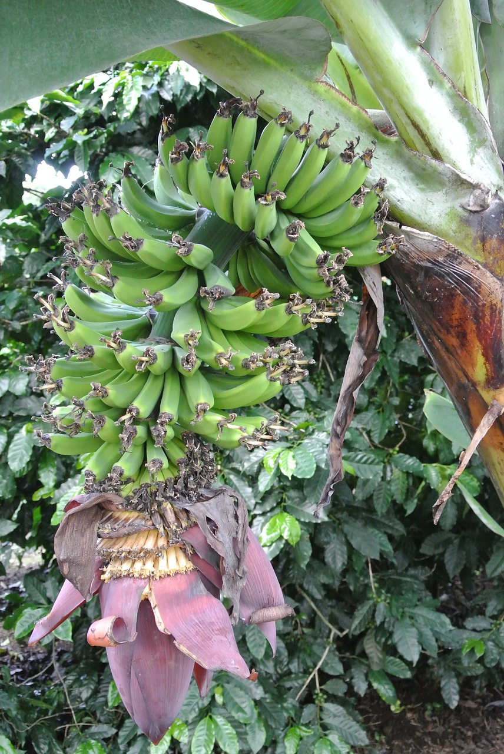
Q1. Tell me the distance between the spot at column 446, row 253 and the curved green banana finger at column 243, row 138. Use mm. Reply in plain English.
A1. It's about 311 mm.

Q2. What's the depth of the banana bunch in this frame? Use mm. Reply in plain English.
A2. Close to 1042 mm.

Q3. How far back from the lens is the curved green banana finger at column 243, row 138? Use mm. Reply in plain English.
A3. It's roughly 1001 mm from the lens.

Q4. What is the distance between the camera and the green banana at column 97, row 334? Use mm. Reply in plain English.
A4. It's about 1006 mm away.

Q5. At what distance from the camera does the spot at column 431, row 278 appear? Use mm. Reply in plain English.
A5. 1027 mm.

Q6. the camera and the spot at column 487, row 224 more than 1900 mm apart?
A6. nope

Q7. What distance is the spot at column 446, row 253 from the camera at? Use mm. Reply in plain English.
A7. It's roughly 1010 mm from the lens.

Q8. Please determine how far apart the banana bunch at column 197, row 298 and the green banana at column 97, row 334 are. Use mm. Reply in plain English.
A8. Straight line: 146 mm.

